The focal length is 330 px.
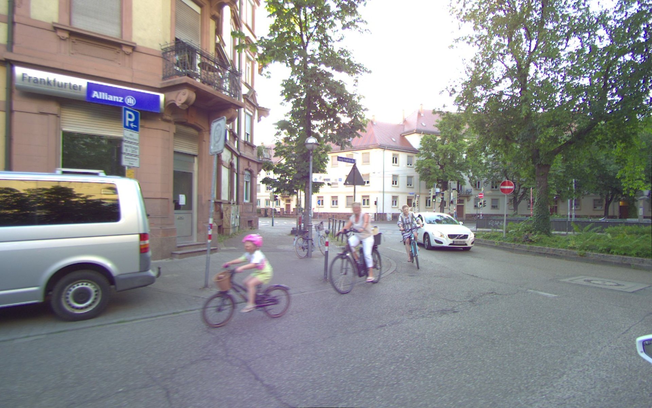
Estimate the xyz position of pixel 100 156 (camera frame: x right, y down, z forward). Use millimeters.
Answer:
(-9043, -1894, 13275)

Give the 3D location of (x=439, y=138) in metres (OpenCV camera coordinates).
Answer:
(16.23, -9.55, 48.90)

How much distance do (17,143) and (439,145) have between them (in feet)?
142

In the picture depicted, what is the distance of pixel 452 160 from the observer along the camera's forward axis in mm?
46811

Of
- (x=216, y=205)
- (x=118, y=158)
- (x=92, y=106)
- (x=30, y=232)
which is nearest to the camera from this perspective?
(x=30, y=232)

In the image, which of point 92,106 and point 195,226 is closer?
point 92,106

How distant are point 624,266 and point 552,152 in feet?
30.7

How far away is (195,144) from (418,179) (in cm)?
4541

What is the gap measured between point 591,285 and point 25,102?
12794 millimetres

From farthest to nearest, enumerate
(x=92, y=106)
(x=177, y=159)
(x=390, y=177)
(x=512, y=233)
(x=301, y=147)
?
(x=390, y=177), (x=512, y=233), (x=301, y=147), (x=177, y=159), (x=92, y=106)

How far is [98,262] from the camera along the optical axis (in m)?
4.64

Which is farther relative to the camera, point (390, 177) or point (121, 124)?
point (390, 177)

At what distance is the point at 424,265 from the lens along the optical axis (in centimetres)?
885

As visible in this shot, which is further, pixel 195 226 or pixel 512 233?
pixel 512 233

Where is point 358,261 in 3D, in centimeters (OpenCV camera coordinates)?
(59, 103, 658)

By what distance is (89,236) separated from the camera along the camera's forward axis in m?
4.60

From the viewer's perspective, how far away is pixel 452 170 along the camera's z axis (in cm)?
4605

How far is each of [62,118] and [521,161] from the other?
1762cm

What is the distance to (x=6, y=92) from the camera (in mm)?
7433

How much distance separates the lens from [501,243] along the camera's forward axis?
46.4 ft

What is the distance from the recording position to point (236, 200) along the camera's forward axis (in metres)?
20.5

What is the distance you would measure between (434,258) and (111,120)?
9.79 metres

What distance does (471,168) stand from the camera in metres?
44.9
